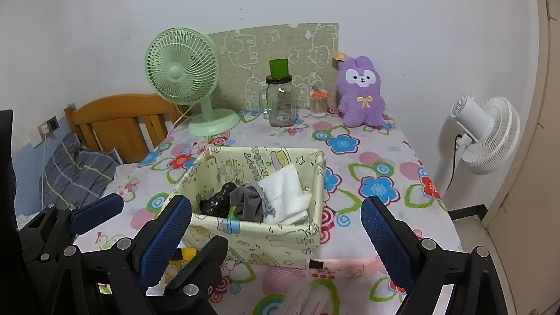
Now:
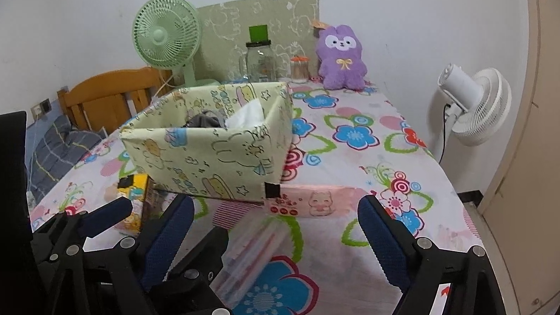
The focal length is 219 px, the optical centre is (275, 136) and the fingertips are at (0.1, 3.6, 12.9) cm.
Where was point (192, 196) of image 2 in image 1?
[237, 262]
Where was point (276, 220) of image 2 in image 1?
[319, 287]
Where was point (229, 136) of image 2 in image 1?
[284, 233]
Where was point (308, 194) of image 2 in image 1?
[345, 266]
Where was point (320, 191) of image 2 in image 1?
[355, 264]
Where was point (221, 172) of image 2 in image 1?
[271, 251]
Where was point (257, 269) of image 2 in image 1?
out of view
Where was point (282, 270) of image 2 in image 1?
out of view
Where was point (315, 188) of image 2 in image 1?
[351, 261]
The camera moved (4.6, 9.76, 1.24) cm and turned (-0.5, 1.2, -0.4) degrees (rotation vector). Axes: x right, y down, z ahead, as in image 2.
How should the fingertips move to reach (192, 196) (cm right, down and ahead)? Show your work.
In image 1: (237, 262)
Lens distortion: too large to triangulate
Depth ~ 26.2 cm
Right of the camera ~ -10.7 cm
Down from the camera ~ 7.8 cm
From the fingertips = (right, down, depth) - fingertips = (-10.7, 7.8, 26.2) - (0.1, 3.6, 12.9) = (-10.8, 4.2, 13.3) cm
Would the fingertips close on that exact spot? no
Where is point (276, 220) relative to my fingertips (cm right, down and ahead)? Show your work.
In image 1: (319, 287)
Lens distortion: too large to triangulate
Depth ~ 19.5 cm
Right of the camera ~ 0.1 cm
Down from the camera ~ 7.8 cm
From the fingertips = (right, down, depth) - fingertips = (0.1, 7.8, 19.5) - (0.1, 3.6, 12.9) = (0.0, 4.2, 6.6) cm
Would the fingertips close on that exact spot? no
